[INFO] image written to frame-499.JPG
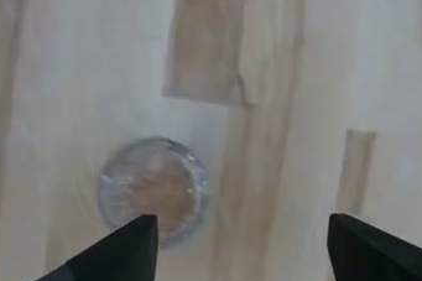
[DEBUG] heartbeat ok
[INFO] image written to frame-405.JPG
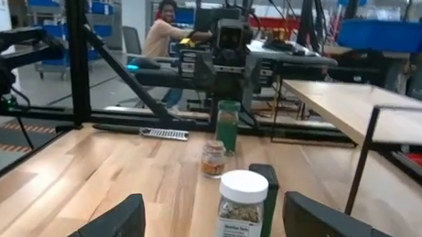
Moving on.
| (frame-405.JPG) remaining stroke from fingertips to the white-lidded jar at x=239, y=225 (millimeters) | 143 |
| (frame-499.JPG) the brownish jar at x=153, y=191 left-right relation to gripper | left |
